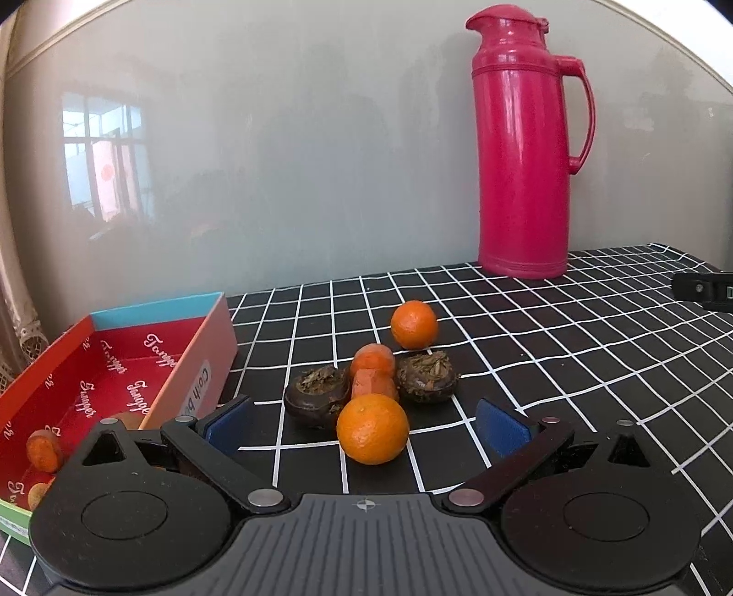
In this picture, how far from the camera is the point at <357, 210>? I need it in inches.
18.8
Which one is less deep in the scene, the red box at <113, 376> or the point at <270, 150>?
red box at <113, 376>
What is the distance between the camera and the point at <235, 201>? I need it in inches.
17.6
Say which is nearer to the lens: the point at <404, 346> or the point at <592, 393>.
point at <592, 393>
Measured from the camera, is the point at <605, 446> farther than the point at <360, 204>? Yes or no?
No.
